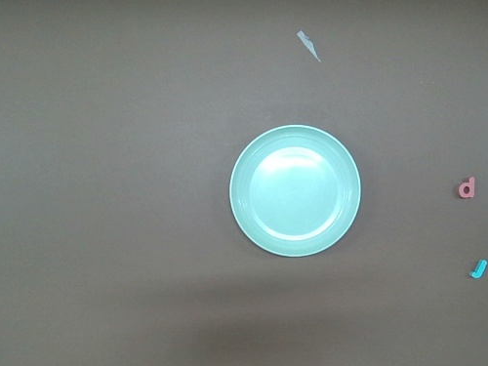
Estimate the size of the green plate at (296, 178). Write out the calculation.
Physical size ~ 19.6 cm
Edges: (248, 237), (341, 144)
Apparent size = sqrt((341 - 248)**2 + (237 - 144)**2) = 132 px
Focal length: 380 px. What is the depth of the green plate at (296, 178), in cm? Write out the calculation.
Distance = focal length * physical size / apparent size = 380 * 19.6 / 132 = 56.4 cm
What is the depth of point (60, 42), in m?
0.56
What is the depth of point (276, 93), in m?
0.58
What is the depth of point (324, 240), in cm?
58.6
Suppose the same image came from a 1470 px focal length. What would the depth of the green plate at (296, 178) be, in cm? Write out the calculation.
Distance = focal length * physical size / apparent size = 1470 * 19.6 / 132 = 218.3 cm
